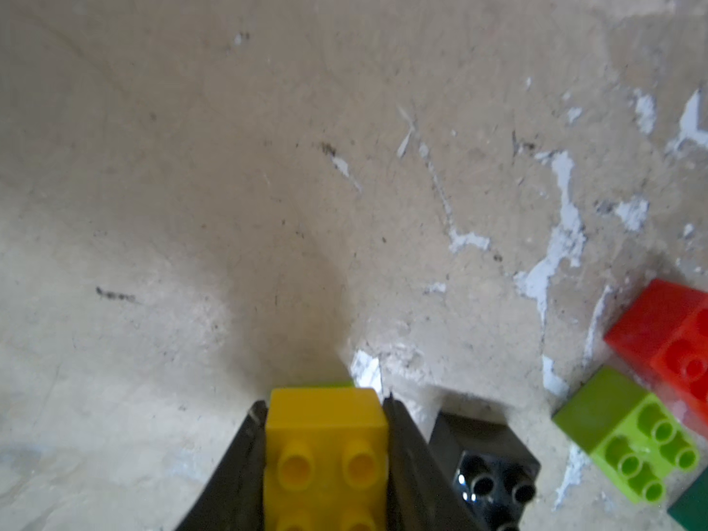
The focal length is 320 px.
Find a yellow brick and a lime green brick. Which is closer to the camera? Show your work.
Yellow brick: at (326, 473), depth: about 7.6 cm
Lime green brick: at (615, 419), depth: about 11.8 cm
Depths: 7.6 < 11.8
Answer: yellow brick
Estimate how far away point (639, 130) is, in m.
0.120
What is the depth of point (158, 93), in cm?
10.1
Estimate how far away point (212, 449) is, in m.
0.122
